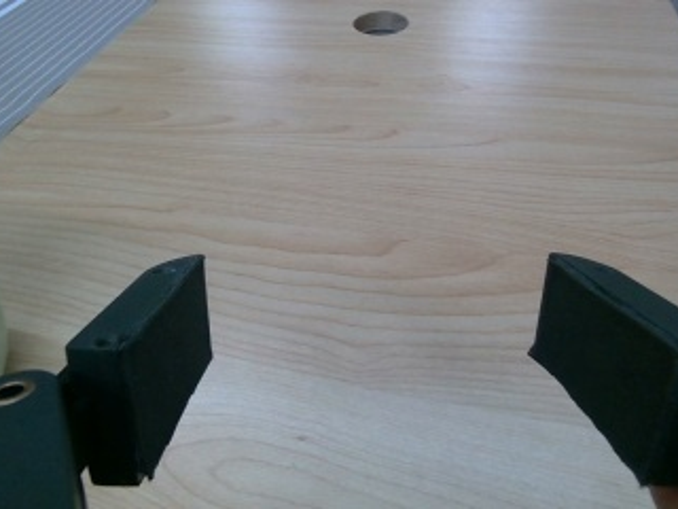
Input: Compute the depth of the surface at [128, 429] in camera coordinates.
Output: 67 mm
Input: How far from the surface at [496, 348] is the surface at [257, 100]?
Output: 246 mm
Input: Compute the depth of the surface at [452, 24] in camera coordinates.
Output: 406 mm
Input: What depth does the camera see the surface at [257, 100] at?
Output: 342 mm
